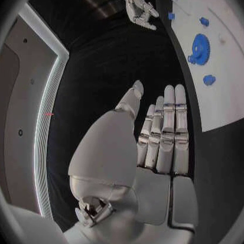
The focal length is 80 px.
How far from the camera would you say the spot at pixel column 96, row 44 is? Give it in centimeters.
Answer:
About 111.2 cm from the camera.
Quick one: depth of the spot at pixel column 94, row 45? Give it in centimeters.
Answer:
It's roughly 112.7 cm from the lens.
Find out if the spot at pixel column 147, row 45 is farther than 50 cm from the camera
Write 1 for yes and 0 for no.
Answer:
1
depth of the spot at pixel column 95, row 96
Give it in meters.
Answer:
It's 0.842 m away.
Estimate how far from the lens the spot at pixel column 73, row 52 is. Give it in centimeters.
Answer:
About 135.2 cm from the camera.
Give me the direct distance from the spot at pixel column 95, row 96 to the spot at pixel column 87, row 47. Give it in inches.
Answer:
approx 41.2 in
